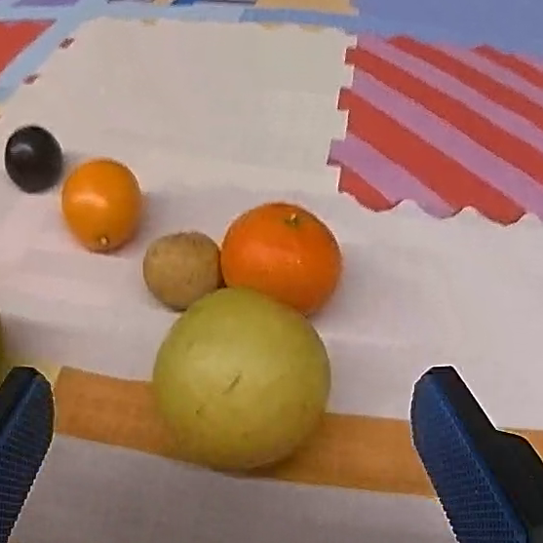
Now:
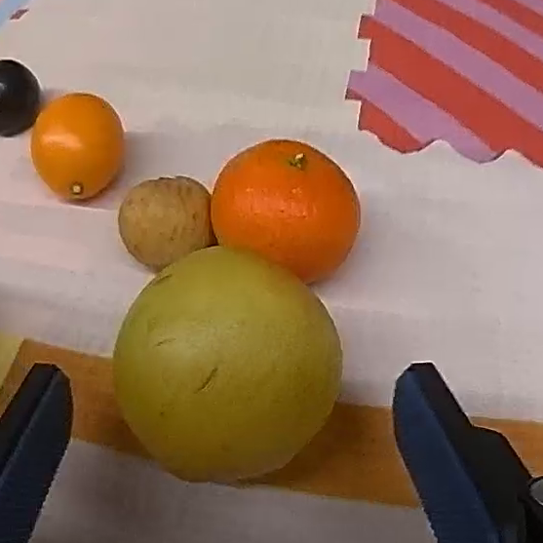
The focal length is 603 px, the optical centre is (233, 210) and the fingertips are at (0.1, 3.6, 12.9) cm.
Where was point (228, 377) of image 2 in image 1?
[248, 384]
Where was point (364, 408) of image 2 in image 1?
[348, 416]
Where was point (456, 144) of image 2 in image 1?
[421, 203]
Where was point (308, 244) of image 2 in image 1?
[301, 285]
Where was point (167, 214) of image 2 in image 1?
[186, 262]
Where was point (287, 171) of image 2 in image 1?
[284, 227]
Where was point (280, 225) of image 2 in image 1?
[279, 271]
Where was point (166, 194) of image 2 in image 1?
[184, 246]
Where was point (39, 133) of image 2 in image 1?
[69, 192]
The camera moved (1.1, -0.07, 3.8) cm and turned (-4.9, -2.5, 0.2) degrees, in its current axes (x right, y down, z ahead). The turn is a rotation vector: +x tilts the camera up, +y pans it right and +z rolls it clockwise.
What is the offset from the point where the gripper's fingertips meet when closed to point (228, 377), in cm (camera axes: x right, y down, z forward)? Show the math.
Same point in image 1: (248, 384)
Lens distortion: small
Without the rotation = (248, 384) rotated by (4.9, 2.5, -0.2) degrees = (274, 330)
Shift in y = 330 - 377 = -47 px
Pixels from centre = 330 - 210 = 120 px
Depth = (focal length · move down - pixels from centre · move ahead) / shift = (603 · (-0.07) - 120 · 3.8) / (-47) = (-42.21 - 456) / (-47) = -498.21 / (-47) = 10.6 cm
Right of the camera = (x - centre x) · depth / focal length = (228 - 233) · 10.6 / 603 = -0.1 cm
Down from the camera = (y - centre y) · depth / focal length = (377 - 210) · 10.6 / 603 = 2.9 cm
From the fingertips = (right, down, depth) - fingertips = (-0.1, 2.9, 10.6) - (0.1, 3.6, 12.9) = (-0.2, -0.7, -2.3) cm
Between the fingers? maybe
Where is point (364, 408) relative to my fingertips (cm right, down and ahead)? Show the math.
Same point in image 1: (348, 416)
Lens distortion: large, but it mostly cancels out here
Without the rotation = (348, 416) rotated by (4.9, 2.5, -0.2) degrees = (373, 361)
Shift in y = 361 - 408 = -47 px
Pixels from centre = 361 - 210 = 151 px
Depth = (focal length · move down - pixels from centre · move ahead) / shift = (603 · (-0.07) - 151 · 3.8) / (-47) = (-42.21 - 573.8) / (-47) = -616.01 / (-47) = 13.1 cm
Right of the camera ≈ 3.0 cm
Down from the camera ≈ 4.6 cm
From the fingertips = (right, down, depth) - fingertips = (3.0, 4.6, 13.1) - (0.1, 3.6, 12.9) = (2.9, 1.0, 0.2) cm
Between the fingers? maybe
